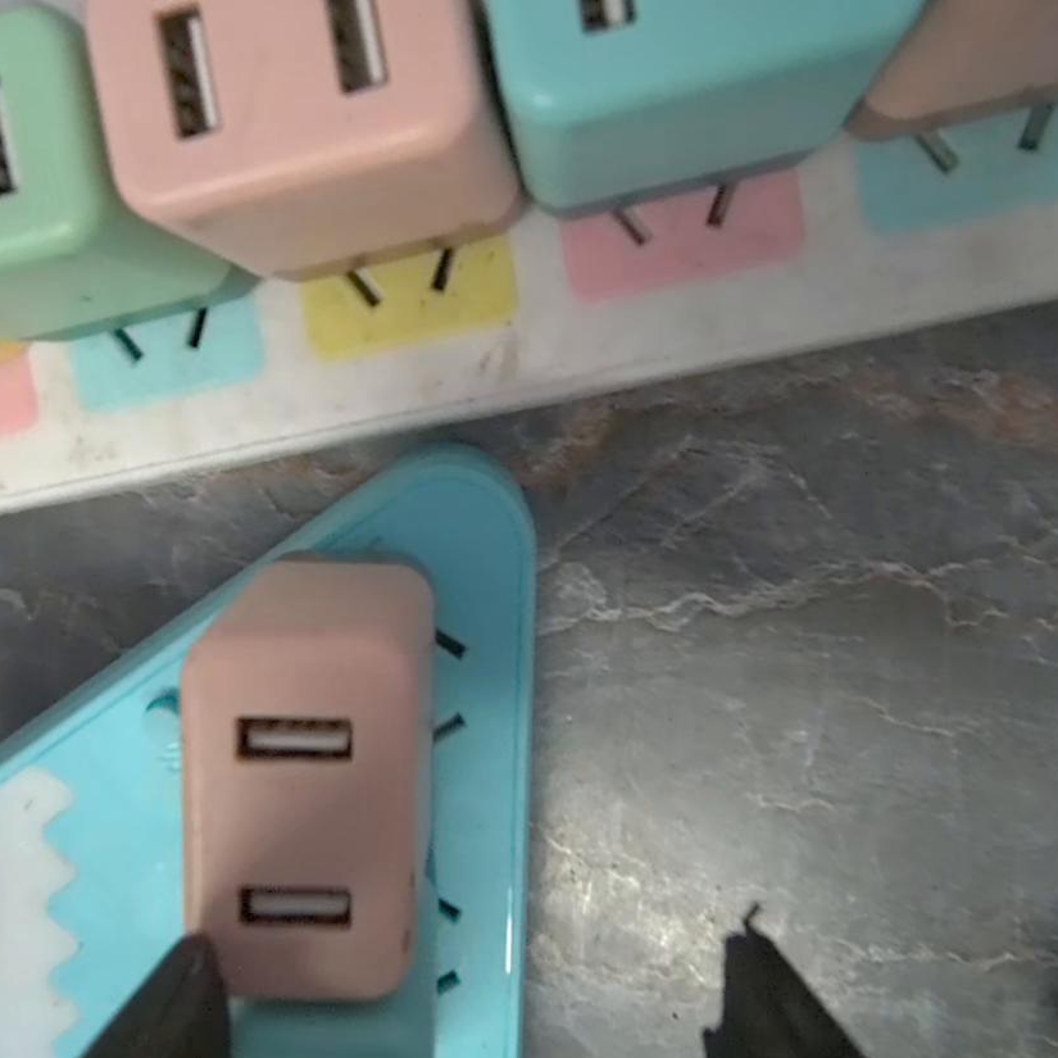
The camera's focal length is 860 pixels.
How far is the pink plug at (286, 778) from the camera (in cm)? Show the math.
Physical size ≈ 2.8 cm
Edges: (182, 775), (428, 783)
Size in the image = √((428 − 182)² + (783 − 775)²) = 246 px
Depth = focal length × physical size / size in the image = 860 × 2.8 / 246 = 9.8 cm
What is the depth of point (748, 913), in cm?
16.6
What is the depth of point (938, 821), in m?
0.16
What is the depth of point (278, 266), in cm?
12.3
